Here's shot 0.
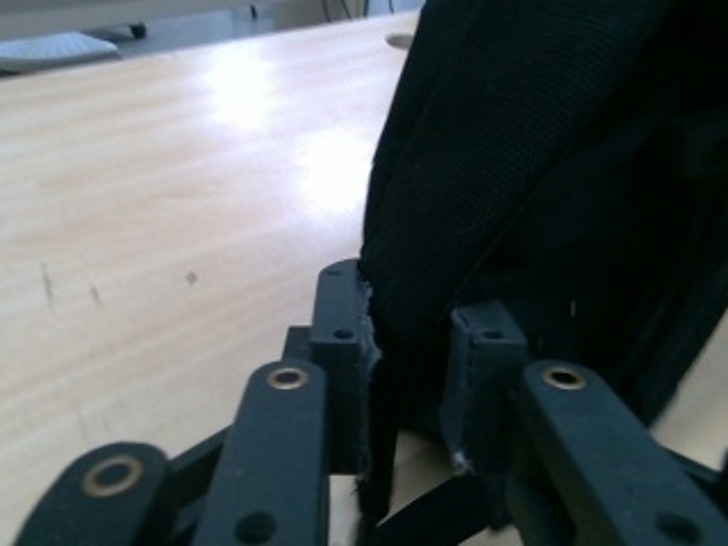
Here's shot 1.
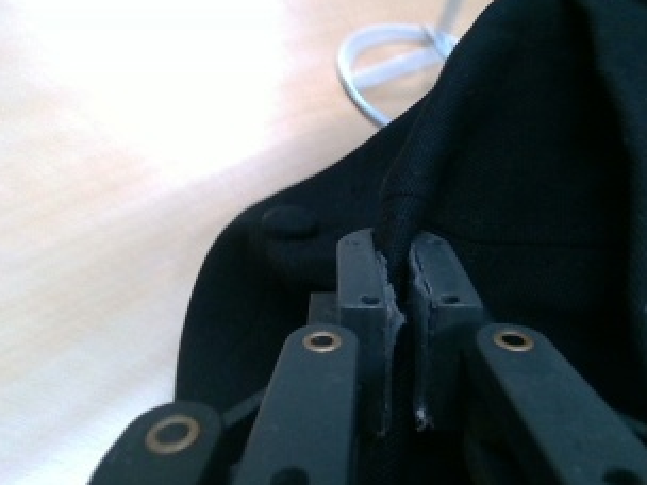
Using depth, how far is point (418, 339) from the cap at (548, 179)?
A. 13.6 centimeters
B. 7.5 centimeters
B. 7.5 centimeters
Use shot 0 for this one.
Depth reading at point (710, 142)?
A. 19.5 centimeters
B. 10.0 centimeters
B. 10.0 centimeters
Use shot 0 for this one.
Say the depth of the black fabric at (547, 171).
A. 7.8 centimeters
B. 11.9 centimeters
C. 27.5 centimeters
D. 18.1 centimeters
A. 7.8 centimeters
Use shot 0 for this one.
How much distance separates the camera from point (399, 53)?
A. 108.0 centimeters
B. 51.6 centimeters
B. 51.6 centimeters
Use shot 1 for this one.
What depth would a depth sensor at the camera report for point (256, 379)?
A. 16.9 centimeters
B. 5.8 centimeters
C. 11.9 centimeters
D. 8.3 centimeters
A. 16.9 centimeters
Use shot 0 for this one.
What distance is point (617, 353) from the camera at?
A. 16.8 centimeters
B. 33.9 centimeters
A. 16.8 centimeters
